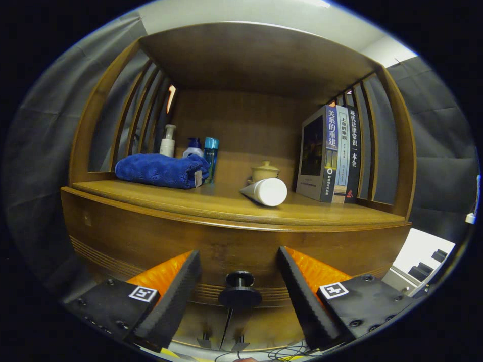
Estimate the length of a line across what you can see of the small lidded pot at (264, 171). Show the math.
True size ≈ 6.9 cm
Edges: (251, 173), (276, 167)
Apparent size = √((276 − 251)² + (173 − 167)²) = 26 px
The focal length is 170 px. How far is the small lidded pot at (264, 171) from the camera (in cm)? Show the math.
Depth = focal length × true size ÷ apparent size = 170 × 6.9 ÷ 26 = 45.1 cm
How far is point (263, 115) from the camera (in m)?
0.51
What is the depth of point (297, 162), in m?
0.53
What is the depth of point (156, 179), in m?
0.27
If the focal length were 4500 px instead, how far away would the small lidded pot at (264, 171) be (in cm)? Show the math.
Depth = focal length × true size ÷ apparent size = 4500 × 6.9 ÷ 26 = 1194.2 cm
